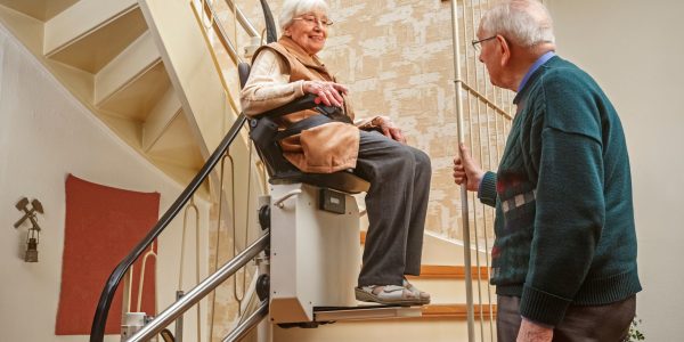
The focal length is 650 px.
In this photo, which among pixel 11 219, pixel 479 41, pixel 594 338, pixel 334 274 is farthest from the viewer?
pixel 11 219

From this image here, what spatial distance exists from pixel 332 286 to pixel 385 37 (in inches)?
82.4

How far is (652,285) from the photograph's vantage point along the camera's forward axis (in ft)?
10.8

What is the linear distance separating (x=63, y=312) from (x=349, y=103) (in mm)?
1979

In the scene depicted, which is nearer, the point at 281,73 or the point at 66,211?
the point at 281,73

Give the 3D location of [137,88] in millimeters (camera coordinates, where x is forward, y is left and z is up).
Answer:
(3359, 1051, 424)

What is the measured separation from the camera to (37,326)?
124 inches

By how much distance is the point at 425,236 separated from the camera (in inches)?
123

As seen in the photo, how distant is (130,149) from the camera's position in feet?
12.3

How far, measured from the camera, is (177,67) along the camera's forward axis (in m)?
2.74

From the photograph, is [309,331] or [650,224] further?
[650,224]

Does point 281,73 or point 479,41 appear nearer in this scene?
point 479,41

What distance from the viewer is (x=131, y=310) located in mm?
3701

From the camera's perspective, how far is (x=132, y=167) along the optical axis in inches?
149

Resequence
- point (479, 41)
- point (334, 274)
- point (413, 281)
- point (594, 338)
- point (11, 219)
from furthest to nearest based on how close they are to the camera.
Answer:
point (11, 219)
point (413, 281)
point (334, 274)
point (479, 41)
point (594, 338)

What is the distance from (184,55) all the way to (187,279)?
1669 millimetres

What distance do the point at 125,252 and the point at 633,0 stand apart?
3126mm

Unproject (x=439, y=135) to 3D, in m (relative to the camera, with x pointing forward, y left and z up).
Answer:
(3.57, -0.53, 0.20)

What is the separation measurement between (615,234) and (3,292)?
2764 millimetres

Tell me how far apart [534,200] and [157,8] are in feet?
6.50

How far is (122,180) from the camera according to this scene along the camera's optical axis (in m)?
3.71

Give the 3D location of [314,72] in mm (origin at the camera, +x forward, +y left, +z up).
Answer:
(2299, 98, 346)

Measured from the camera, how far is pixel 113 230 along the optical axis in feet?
11.8
